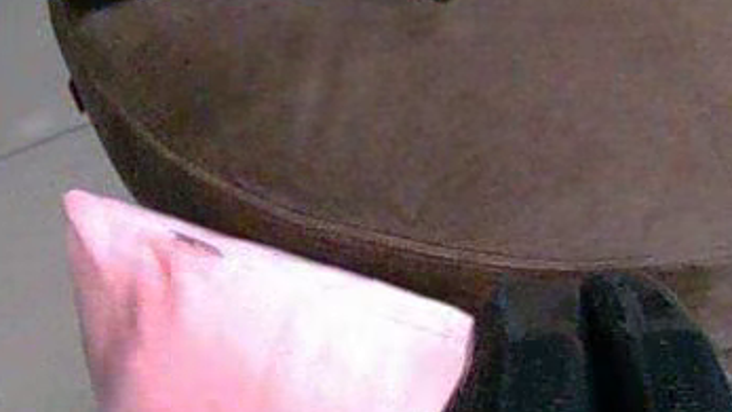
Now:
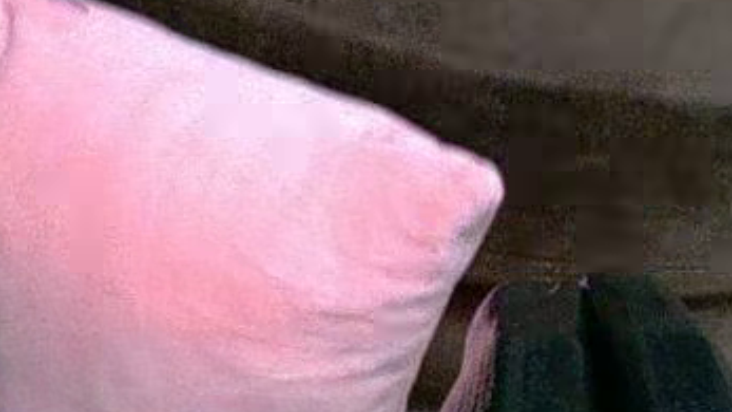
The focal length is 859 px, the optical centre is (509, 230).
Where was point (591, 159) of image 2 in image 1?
hidden
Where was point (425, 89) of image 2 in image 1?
[475, 282]
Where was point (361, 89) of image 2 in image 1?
[428, 285]
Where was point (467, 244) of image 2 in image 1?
hidden
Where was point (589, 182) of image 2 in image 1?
hidden
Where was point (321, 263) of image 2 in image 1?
out of view
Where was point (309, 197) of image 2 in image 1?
[418, 393]
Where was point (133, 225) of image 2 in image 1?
out of view
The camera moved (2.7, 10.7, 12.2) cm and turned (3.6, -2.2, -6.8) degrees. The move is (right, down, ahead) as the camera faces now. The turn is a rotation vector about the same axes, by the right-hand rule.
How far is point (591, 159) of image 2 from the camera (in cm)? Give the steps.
Same point in image 1: hidden, so can't triangulate
Depth by eye: about 34.8 cm
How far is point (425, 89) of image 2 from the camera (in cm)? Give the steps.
Same point in image 1: (475, 282)
Lens distortion: small
Without the rotation = (475, 282) rotated by (-3.6, 2.2, 6.8) degrees = (499, 334)
Disparity in y = 334 - 89 = 245 px
Pixels from centre = 334 - 230 = 104 px
Depth = (focal length * move down - pixels from centre * move ahead) / disparity = (859 * 10.7 - 104 * 12.2) / 245 = (9191.3 - 1268.8) / 245 = 7922.5 / 245 = 32.3 cm
